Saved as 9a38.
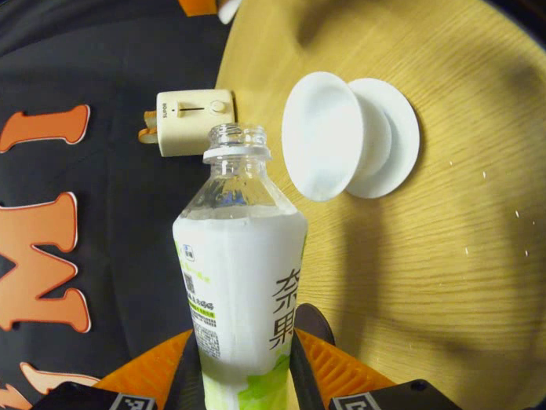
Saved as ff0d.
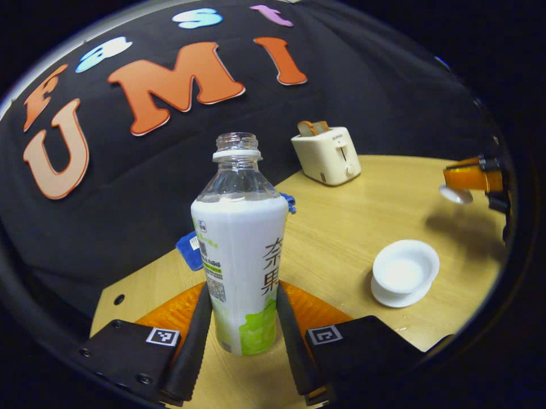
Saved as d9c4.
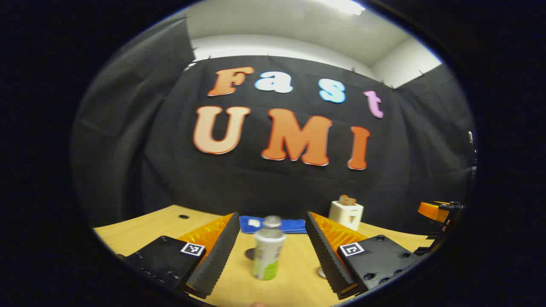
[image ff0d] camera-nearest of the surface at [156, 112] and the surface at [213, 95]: the surface at [156, 112]
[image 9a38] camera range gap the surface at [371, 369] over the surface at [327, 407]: 2.5 centimeters
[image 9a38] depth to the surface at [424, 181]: 13.7 centimeters
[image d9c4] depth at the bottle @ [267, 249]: 18.7 centimeters
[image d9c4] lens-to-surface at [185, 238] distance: 7.2 centimeters
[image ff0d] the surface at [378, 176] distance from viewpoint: 42.2 centimeters
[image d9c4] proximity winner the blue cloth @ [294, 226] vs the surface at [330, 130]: the blue cloth @ [294, 226]
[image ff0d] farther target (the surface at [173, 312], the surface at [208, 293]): the surface at [208, 293]
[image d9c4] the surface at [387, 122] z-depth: 81.1 centimeters
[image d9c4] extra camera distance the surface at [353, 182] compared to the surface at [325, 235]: 60.9 centimeters
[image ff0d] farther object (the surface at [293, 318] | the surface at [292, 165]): the surface at [292, 165]
